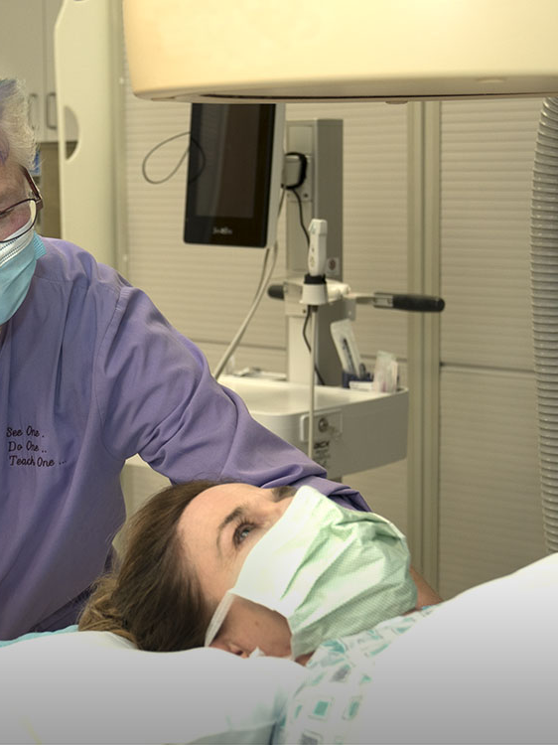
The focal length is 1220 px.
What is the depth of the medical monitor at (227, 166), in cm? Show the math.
Opposite edges: (238, 104), (229, 247)
Physical size ≈ 29.5 cm
Size in pixels = √((238 - 229)² + (247 - 104)²) = 143 px
Depth = focal length × physical size / size in pixels = 1220 × 29.5 / 143 = 251.7 cm
